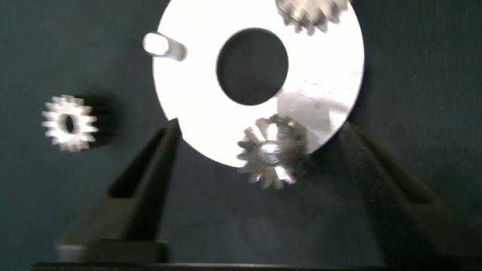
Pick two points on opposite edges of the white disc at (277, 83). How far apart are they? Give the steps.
True size ≈ 13.6 cm
Edges: (155, 83), (360, 83)
Apparent size = 360 − 155 = 205 px
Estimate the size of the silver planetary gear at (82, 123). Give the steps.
True size ≈ 4.5 cm
Edges: (42, 123), (105, 123)
Apparent size = 105 − 42 = 63 px
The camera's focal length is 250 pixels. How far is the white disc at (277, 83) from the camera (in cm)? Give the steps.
Distance = focal length × true size ÷ apparent size = 250 × 13.6 ÷ 205 = 16.6 cm
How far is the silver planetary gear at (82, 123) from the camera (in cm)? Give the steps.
Distance = focal length × true size ÷ apparent size = 250 × 4.5 ÷ 63 = 17.9 cm
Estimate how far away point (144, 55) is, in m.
0.18
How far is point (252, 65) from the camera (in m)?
0.16
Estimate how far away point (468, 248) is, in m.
0.06
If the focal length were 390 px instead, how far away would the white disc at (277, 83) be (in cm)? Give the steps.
Distance = focal length × true size ÷ apparent size = 390 × 13.6 ÷ 205 = 25.9 cm
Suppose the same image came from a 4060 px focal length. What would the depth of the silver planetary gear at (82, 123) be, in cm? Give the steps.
Distance = focal length × true size ÷ apparent size = 4060 × 4.5 ÷ 63 = 290.0 cm
